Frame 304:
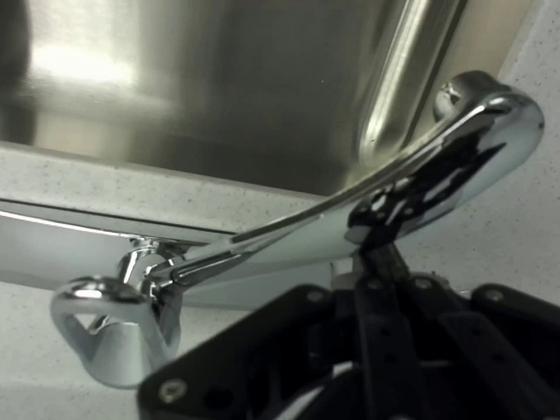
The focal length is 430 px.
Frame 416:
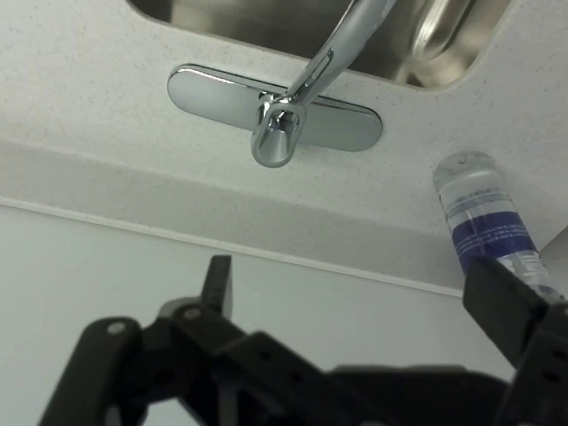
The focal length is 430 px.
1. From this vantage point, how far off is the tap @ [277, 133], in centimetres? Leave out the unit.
41.7
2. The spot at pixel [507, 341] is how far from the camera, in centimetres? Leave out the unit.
13.6
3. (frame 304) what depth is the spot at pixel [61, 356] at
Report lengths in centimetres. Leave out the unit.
33.7
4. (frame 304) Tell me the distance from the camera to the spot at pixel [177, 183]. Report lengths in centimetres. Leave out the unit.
27.4
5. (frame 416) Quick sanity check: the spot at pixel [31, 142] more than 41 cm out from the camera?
Yes.
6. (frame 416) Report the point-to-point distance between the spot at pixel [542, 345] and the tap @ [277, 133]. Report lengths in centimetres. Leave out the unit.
34.3
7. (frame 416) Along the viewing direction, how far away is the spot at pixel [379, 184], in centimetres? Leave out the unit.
58.8
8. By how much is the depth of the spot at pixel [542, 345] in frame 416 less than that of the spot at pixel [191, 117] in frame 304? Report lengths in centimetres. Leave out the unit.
30.3
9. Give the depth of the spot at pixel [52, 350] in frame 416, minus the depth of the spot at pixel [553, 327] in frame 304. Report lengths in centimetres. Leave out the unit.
29.6
